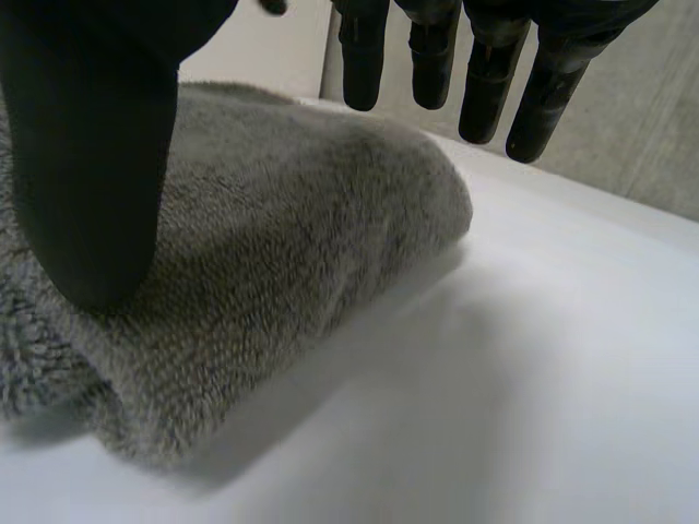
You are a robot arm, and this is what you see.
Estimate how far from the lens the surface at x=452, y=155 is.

589mm

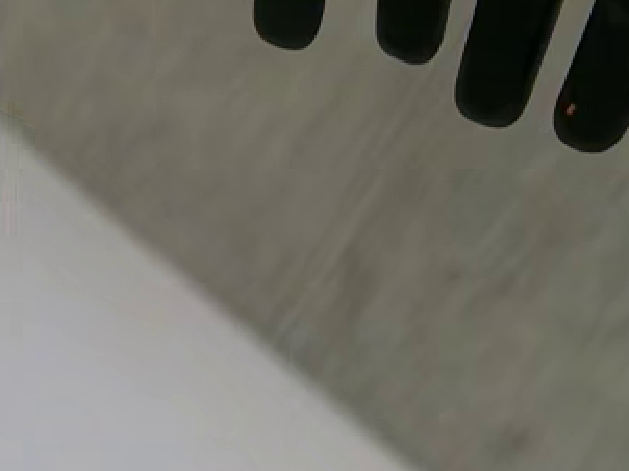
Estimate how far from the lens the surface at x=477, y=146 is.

652mm

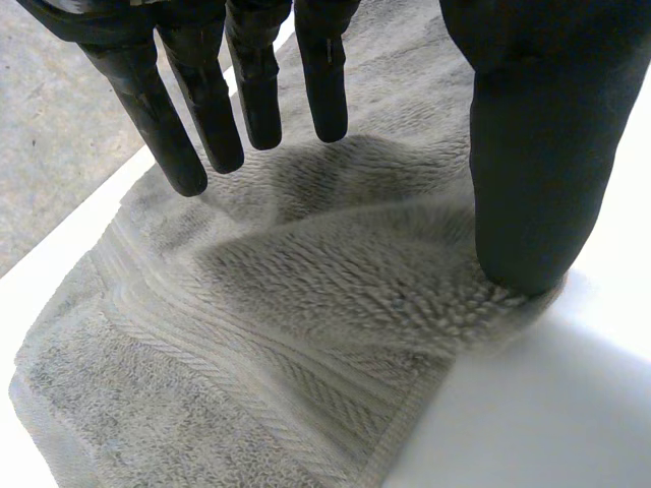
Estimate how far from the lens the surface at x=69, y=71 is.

562mm

